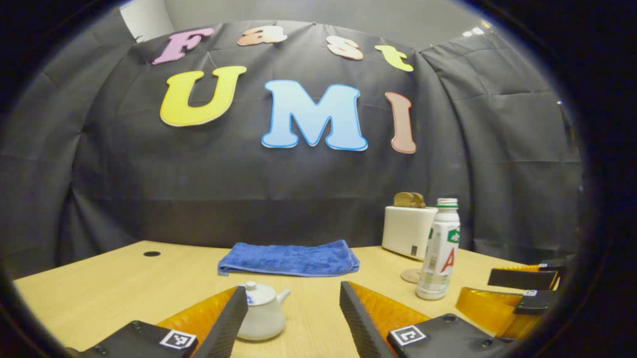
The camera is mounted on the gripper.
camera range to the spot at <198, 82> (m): 0.66
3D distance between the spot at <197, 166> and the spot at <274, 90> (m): 0.45
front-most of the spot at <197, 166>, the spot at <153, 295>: spot at <153, 295>
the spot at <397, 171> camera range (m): 0.77
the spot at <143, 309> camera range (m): 0.16
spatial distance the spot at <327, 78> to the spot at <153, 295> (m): 1.00
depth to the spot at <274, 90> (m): 0.72
